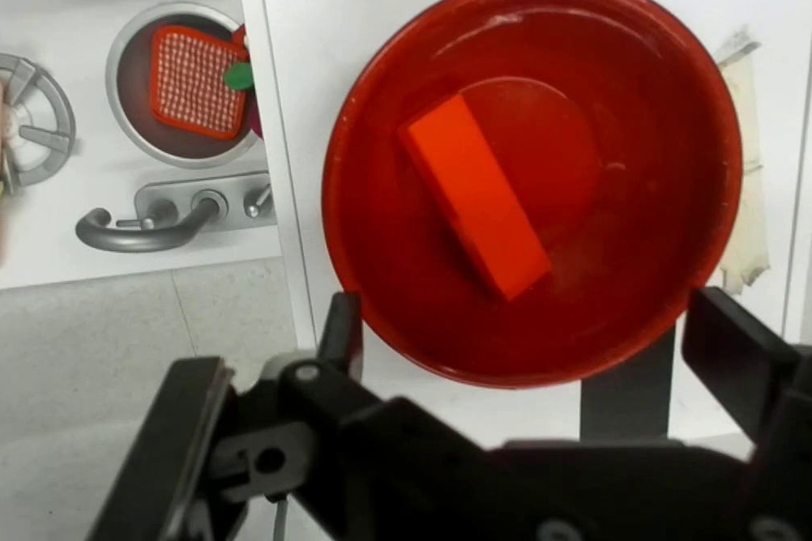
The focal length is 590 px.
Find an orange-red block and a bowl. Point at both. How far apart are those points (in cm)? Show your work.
Orange-red block: pixel (480, 196), depth ~ 24.2 cm
Bowl: pixel (630, 200), depth ~ 25.2 cm
Difference across the image ~ 6.4 cm
Depth difference = 25.2 - 24.2 = 1.0 cm
Distance = sqrt(difference across the image**2 + depth difference**2) = sqrt(6.4**2 + 1.0**2) = 6.5 cm
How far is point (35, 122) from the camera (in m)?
0.595
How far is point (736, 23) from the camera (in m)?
0.256
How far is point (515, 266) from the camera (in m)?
0.251
